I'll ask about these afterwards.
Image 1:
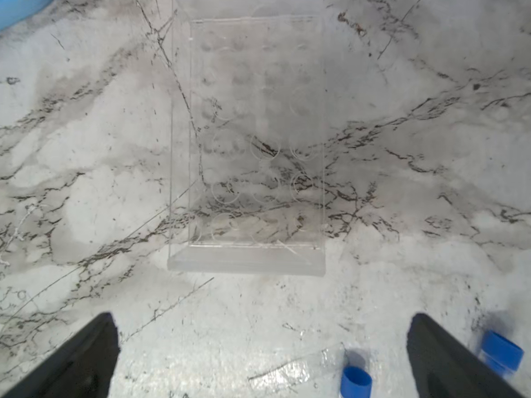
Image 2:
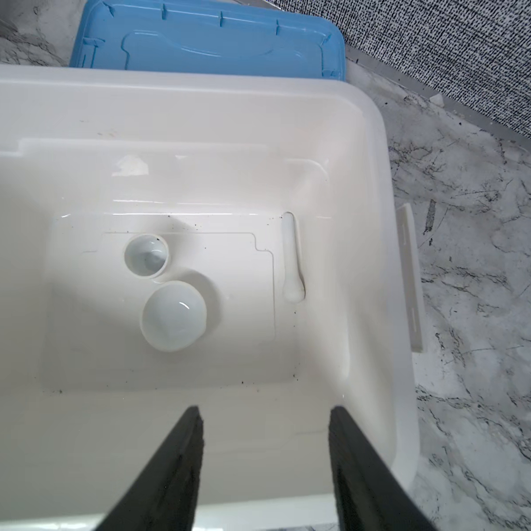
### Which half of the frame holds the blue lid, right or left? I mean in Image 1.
right

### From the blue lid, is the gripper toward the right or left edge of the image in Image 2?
right

